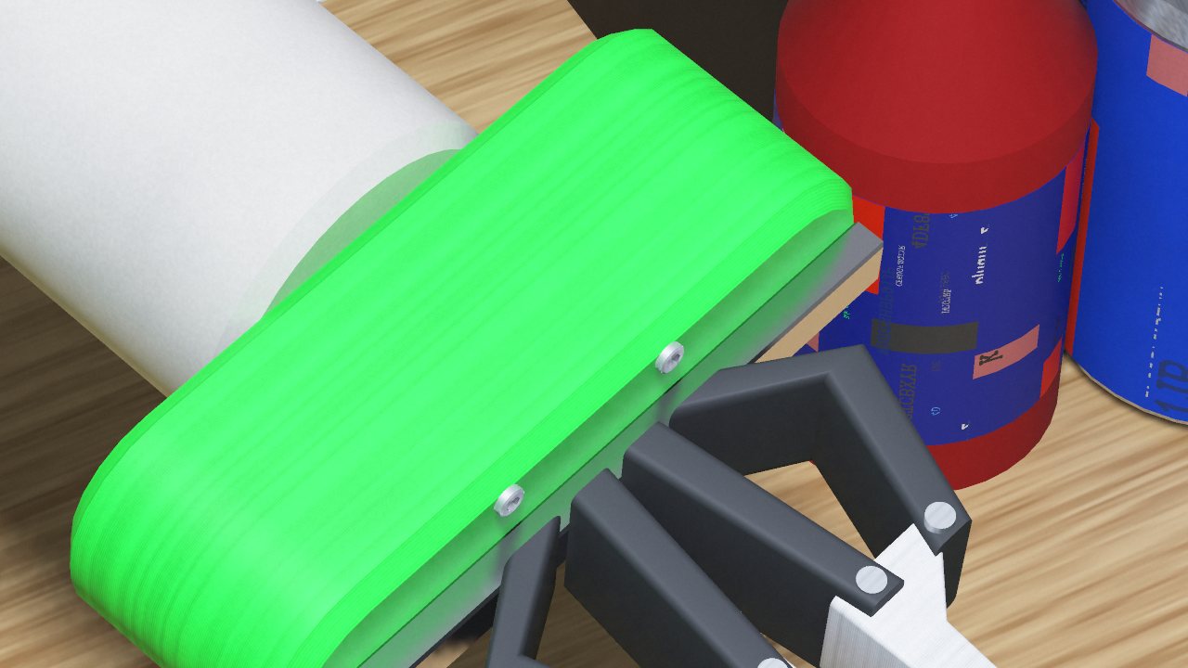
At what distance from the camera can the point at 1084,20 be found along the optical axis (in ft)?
3.255

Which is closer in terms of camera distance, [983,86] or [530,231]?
[530,231]

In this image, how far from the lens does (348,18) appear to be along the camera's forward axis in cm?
112.9

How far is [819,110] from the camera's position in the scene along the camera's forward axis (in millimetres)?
980

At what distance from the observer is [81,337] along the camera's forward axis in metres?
1.069

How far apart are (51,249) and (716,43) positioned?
31.7cm

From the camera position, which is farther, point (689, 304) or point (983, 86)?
point (983, 86)

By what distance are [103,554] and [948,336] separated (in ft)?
0.925

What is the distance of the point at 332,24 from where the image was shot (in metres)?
0.803

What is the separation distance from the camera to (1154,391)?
1.049m

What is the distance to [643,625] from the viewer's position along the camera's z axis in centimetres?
77.4

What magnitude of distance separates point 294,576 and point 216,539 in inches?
0.51

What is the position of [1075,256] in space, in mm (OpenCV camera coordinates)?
(94, -15, 1044)

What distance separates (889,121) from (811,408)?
0.190m

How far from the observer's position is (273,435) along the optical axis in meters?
0.764

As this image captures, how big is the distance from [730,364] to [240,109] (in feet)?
0.268

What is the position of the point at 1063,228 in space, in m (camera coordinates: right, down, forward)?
(0.088, -0.020, 1.007)

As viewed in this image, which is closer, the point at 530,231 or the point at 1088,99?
the point at 530,231

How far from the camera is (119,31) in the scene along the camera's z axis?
2.590ft

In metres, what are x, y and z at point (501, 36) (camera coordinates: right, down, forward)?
(-0.019, -0.063, 1.126)

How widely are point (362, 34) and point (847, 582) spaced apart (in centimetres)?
38.4
